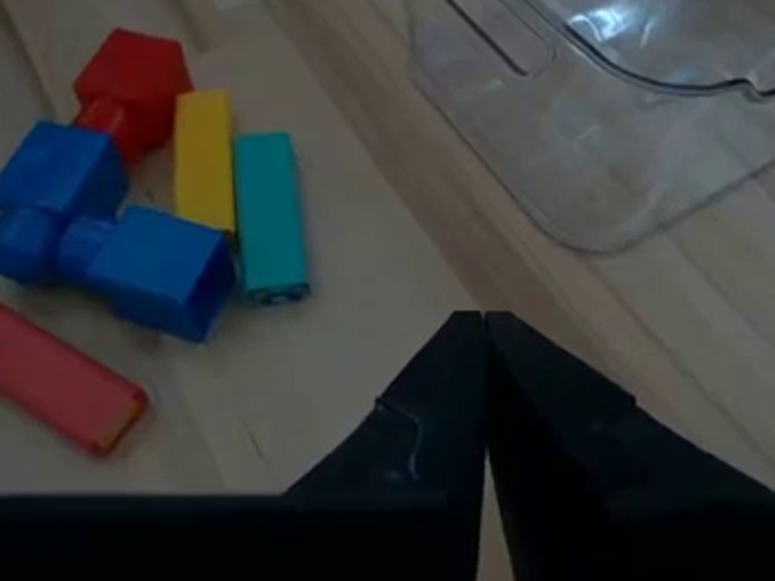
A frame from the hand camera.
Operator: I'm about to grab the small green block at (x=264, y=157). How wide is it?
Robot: The small green block at (x=264, y=157): about 2.4 cm.
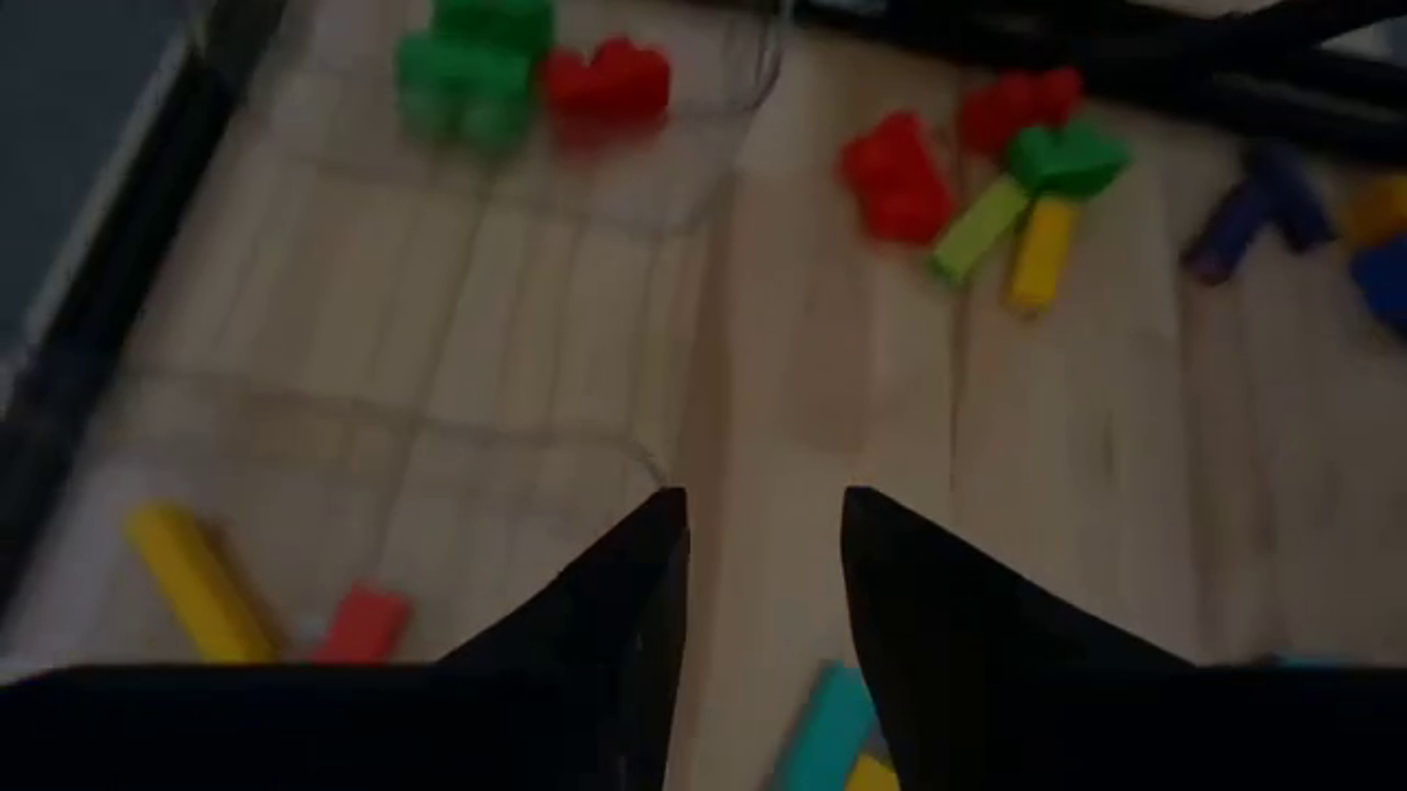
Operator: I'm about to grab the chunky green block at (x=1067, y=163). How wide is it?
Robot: The chunky green block at (x=1067, y=163): about 4.3 cm.
